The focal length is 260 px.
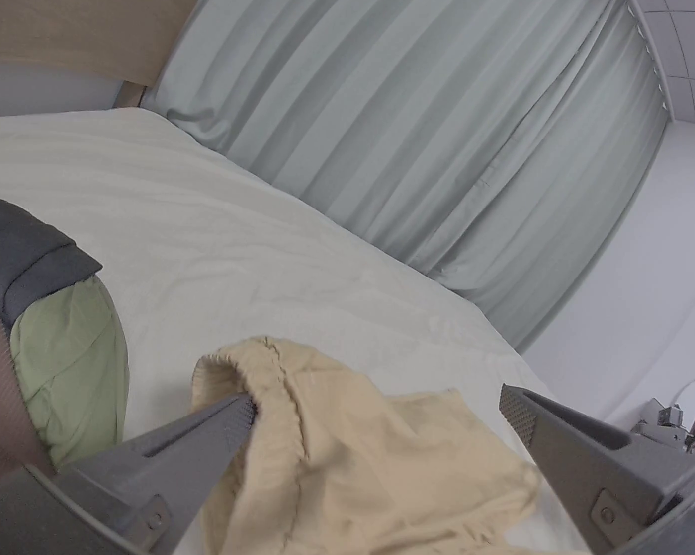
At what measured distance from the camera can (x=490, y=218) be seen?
1.193 metres

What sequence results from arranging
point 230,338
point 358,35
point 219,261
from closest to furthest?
point 230,338 < point 219,261 < point 358,35

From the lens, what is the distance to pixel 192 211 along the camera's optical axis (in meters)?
0.412

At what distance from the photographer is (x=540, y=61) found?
794mm

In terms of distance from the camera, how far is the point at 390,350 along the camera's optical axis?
0.448 metres

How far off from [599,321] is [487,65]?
1.917 m

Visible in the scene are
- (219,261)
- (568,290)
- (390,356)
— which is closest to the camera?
(219,261)

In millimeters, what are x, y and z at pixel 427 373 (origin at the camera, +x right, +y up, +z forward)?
(147, -180, 451)

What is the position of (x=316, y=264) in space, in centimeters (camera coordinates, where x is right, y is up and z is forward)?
(-7.0, 2.9, 57.6)

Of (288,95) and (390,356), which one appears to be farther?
(288,95)

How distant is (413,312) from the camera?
69.7 centimetres

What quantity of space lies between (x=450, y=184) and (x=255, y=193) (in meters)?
0.879

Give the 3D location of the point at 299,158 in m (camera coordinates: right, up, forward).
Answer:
(-0.193, 0.459, 0.940)

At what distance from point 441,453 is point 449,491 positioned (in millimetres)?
43

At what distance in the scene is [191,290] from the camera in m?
0.280

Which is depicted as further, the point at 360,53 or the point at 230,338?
the point at 360,53

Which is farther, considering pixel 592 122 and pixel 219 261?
pixel 592 122

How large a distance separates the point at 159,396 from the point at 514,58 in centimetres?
157.8

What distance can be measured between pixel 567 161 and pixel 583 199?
1.174ft

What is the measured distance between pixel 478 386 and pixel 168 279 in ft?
2.024

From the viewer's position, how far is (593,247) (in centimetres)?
141.8

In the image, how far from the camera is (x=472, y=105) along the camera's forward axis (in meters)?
0.909

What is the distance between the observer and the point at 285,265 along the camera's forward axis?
0.479 metres
